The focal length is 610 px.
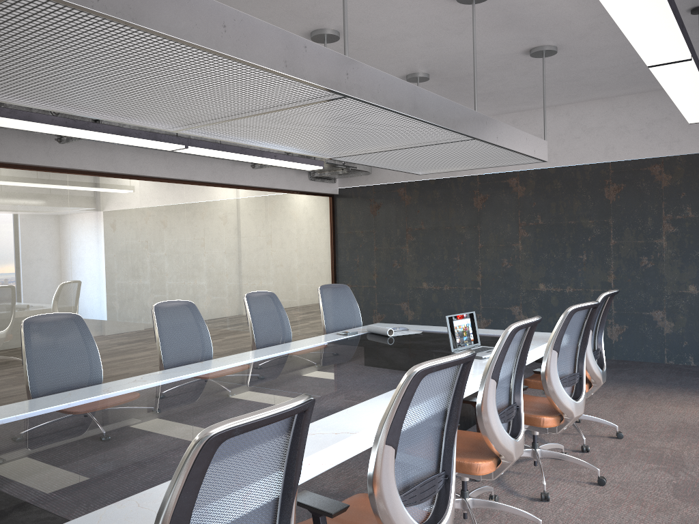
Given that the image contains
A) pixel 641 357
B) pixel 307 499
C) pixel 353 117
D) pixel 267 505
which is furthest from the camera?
pixel 641 357

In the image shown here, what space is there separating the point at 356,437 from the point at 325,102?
1.69 metres

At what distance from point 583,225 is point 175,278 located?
5.30m

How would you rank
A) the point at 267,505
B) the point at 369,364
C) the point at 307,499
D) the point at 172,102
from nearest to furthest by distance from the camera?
the point at 267,505 < the point at 307,499 < the point at 172,102 < the point at 369,364

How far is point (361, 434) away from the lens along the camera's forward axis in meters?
2.56

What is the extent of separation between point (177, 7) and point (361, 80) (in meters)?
1.18

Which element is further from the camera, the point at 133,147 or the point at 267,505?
the point at 133,147

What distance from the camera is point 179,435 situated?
2.59 m

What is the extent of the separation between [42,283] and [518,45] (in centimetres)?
521

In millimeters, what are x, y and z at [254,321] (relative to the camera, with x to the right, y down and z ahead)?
(-807, 510, 5167)

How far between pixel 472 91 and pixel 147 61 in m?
5.38

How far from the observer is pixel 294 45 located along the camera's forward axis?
269 cm

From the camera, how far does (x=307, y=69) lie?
2.76m

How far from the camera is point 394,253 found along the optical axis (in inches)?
378

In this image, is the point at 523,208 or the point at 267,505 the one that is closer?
the point at 267,505

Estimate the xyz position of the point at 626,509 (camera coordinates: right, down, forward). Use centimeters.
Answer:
(158, 141, 345)

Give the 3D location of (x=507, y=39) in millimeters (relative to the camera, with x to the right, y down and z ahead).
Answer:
(1407, -1985, 5390)

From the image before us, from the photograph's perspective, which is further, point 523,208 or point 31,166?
point 523,208

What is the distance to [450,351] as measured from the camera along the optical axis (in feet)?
14.6

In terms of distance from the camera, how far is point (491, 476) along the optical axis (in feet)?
10.1

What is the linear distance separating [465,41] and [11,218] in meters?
4.64

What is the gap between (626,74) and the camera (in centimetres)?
663

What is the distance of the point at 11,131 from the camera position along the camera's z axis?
5804 millimetres
